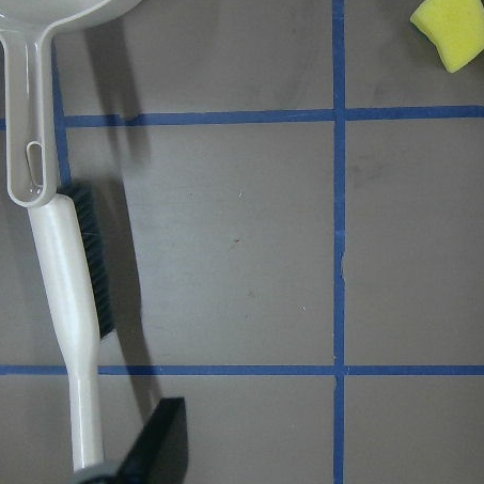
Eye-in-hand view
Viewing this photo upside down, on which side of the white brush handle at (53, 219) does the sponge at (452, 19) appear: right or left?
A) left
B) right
A

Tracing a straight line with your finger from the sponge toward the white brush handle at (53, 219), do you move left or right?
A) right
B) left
B

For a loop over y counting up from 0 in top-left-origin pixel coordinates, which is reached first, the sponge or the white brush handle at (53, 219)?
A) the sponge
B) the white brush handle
A

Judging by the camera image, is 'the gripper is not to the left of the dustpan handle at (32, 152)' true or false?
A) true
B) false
A

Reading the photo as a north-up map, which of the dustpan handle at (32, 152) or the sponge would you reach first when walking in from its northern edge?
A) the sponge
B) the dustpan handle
A

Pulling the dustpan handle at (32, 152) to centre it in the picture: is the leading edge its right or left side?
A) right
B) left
A

